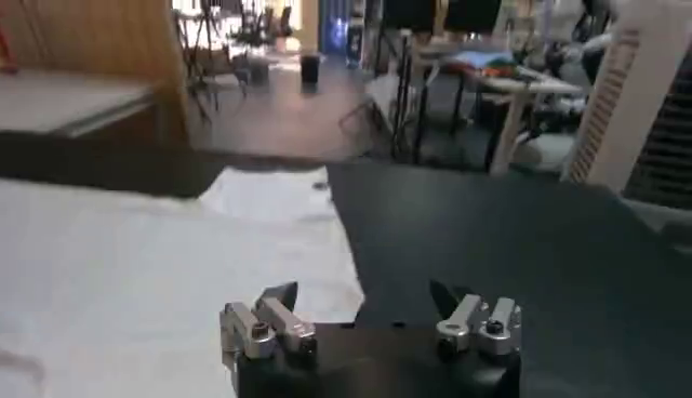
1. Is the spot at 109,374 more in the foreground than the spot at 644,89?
yes
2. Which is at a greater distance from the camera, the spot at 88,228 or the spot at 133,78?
the spot at 133,78
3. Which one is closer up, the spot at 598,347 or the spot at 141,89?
the spot at 598,347
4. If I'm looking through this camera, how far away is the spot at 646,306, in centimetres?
37.1 centimeters
